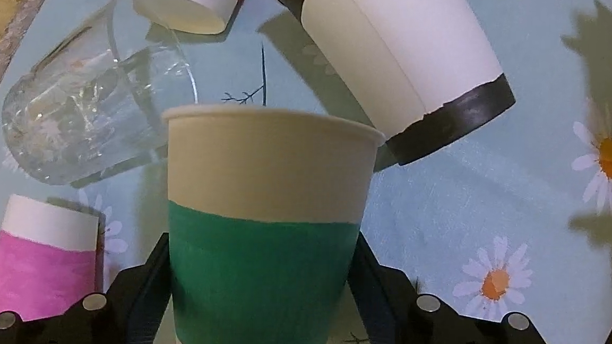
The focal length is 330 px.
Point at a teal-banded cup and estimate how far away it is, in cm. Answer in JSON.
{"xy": [266, 188], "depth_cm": 7.8}
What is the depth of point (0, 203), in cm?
20.0
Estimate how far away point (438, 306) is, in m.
0.072
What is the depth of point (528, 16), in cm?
12.8
